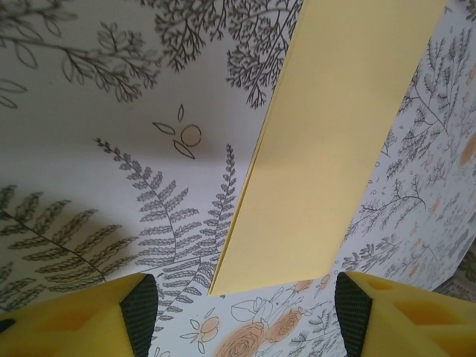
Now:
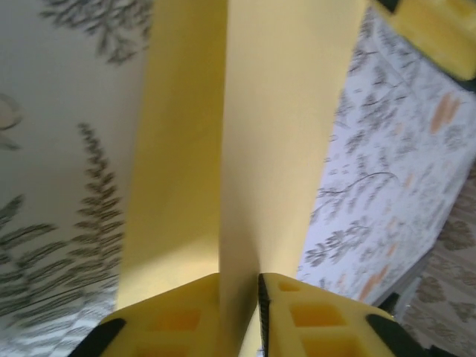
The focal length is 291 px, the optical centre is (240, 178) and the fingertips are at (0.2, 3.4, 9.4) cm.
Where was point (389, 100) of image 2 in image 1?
[425, 135]
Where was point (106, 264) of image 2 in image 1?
[217, 243]
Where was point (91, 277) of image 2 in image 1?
[207, 251]
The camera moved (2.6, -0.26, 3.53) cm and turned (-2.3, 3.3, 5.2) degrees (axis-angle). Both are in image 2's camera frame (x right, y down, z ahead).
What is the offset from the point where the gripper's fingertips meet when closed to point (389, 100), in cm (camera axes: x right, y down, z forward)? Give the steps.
In image 1: (425, 135)
Lens distortion: small, but the point shifts too little to triangulate reliably
Estimated depth ~ 17.9 cm
Right of the camera ~ 9.3 cm
Down from the camera ~ -4.9 cm
Offset = (right, down, depth) - fingertips = (9.3, -4.9, 17.9) - (0.2, 3.4, 9.4) = (9.1, -8.3, 8.5) cm
Would closing now pinch that exact spot? no
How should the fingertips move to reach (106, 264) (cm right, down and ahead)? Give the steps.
In image 1: (217, 243)
Lens distortion: small
With the camera's turn undone = (217, 243) rotated by (2.3, -3.3, -5.2) degrees = (206, 234)
Disparity in x = 206 - 106 = 100 px
Pixels from centre = 206 - 240 = -34 px
Depth = (focal length * move right - pixels from centre * move ahead) / disparity = (291 * 2.6 - (-34) * 3.53) / 100 = (756.6 - (-120.02)) / 100 = 876.62 / 100 = 8.8 cm
Right of the camera = (x - centre x) * depth / focal length = (106 - 240) * 8.8 / 291 = -4.1 cm
Down from the camera = (y - centre y) * depth / focal length = (264 - 178) * 8.8 / 291 = 2.6 cm
Offset = (right, down, depth) - fingertips = (-4.1, 2.6, 8.8) - (0.2, 3.4, 9.4) = (-4.3, -0.8, -0.6) cm
Would closing now pinch that exact spot? maybe
